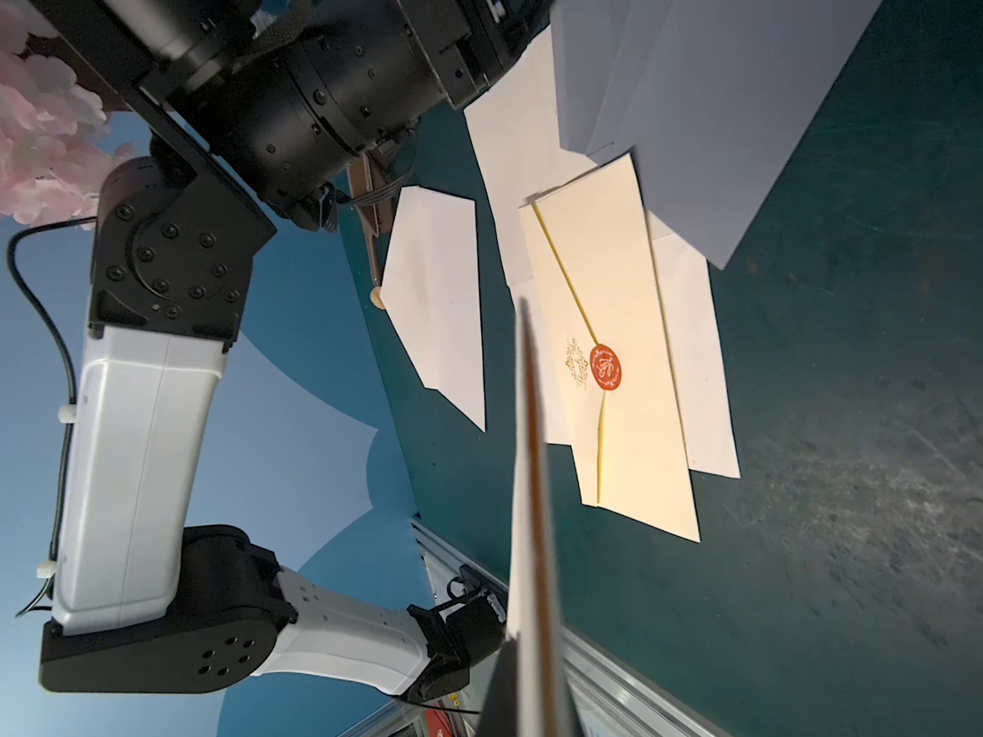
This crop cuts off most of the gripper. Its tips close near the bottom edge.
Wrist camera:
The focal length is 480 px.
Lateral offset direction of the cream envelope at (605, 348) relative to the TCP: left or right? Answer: Right.
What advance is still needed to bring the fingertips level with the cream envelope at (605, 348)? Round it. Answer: 0.24 meters.
